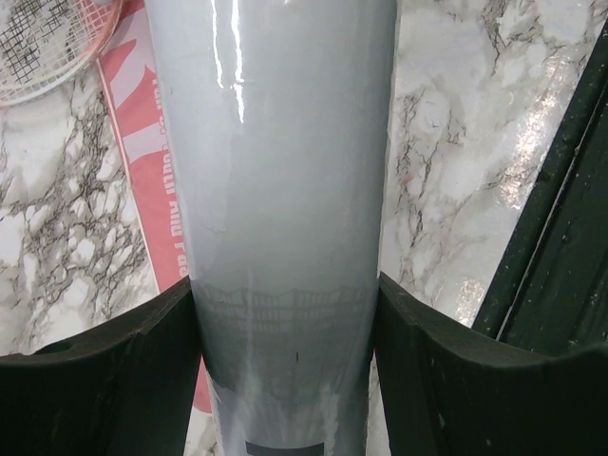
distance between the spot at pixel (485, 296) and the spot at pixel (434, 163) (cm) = 11.3
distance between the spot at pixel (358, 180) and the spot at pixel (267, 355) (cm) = 5.3
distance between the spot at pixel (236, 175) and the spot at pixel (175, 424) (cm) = 7.5
